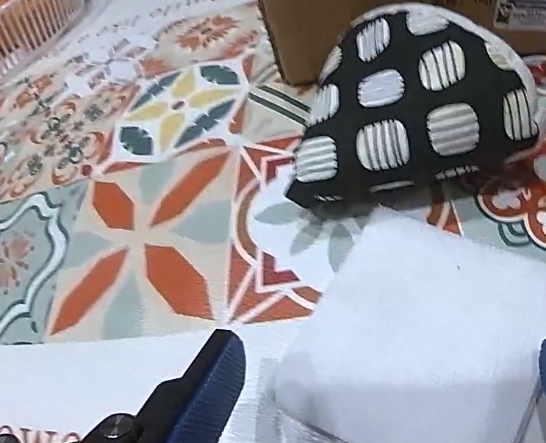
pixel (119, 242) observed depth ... 20.1 cm.
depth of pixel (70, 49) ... 40.7 cm.
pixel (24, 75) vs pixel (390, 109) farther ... Pixel (24, 75).
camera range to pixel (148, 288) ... 17.9 cm.
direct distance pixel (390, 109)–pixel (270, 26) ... 9.6 cm.
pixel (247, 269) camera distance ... 17.0 cm.
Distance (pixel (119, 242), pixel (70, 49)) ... 30.8 cm.
